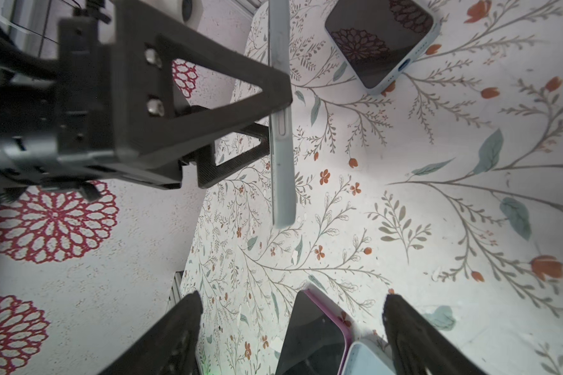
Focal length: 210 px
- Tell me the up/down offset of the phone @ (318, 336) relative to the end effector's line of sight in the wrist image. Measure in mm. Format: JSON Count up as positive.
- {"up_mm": -123}
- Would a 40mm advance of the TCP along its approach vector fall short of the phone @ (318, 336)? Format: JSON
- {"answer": true}
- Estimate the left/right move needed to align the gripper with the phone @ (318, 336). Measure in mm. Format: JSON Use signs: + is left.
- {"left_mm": -24}
